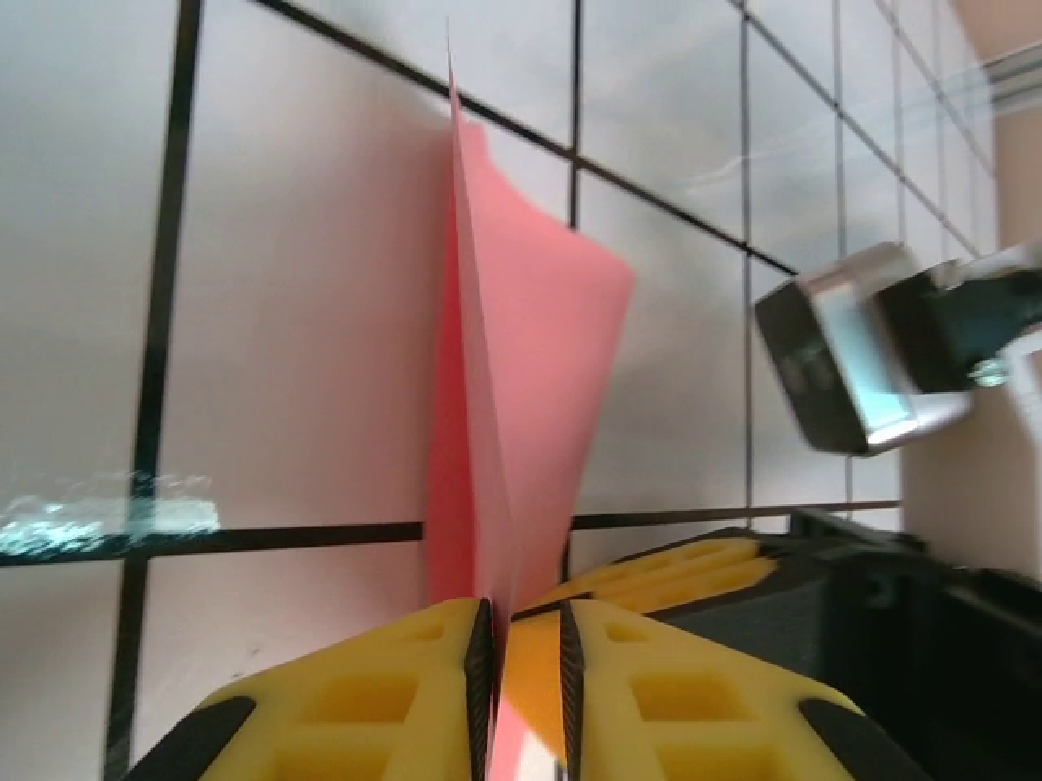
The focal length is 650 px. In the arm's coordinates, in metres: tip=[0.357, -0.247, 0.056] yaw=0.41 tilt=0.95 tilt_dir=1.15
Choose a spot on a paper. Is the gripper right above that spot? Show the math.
Paper: pixel (538, 296)
Where the gripper would land: (357, 587)
Offset right in the image ≈ 0.048 m
Offset up in the image ≈ 0.068 m
Image right, in the arm's axes = (cos(yaw), sin(yaw)) = (cos(0.41), sin(0.41)) = (0.917, 0.399)
Image up, in the arm's axes = (-sin(yaw), cos(yaw)) = (-0.399, 0.917)
Move = offset right · image right + offset up · image up = 0.048 · (0.917, 0.399) + 0.068 · (-0.399, 0.917) = (0.017, 0.082) m
Target = tip + move = (0.357, -0.247) + (0.017, 0.082) = (0.374, -0.165) m
Distance to move = √(0.017² + 0.082²) = 0.084 m
Lined up (within 0.02 m)? 0.084 ≥ 0.02, so no
